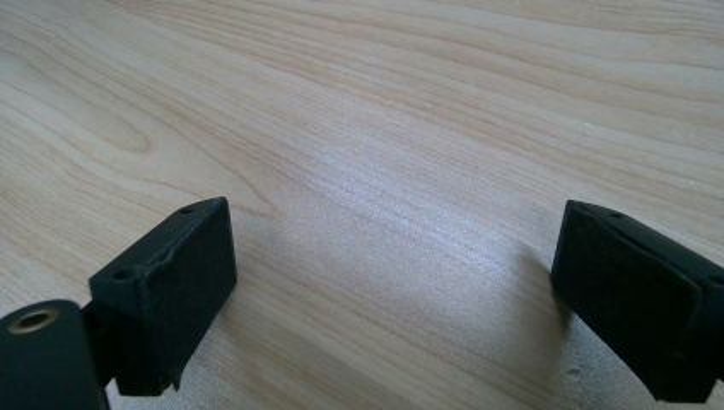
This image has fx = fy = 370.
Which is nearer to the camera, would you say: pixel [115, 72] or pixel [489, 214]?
Pixel [489, 214].
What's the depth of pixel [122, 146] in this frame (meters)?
0.121 m.
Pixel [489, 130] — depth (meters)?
0.123 m.
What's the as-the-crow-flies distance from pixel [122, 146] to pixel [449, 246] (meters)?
0.109 m.
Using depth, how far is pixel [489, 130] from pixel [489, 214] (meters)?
0.031 m.
